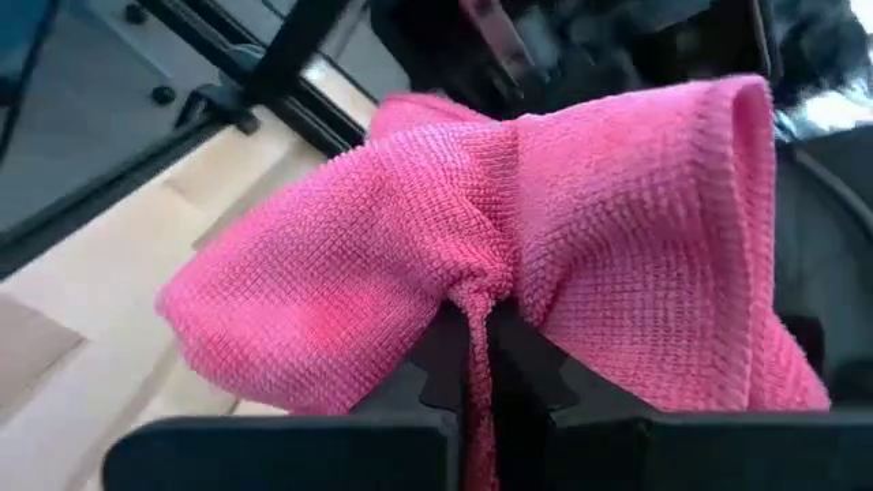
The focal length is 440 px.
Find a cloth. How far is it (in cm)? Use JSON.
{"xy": [469, 313], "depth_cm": 9.2}
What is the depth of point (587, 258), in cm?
9.2
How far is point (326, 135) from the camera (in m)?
0.50
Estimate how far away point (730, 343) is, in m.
0.09
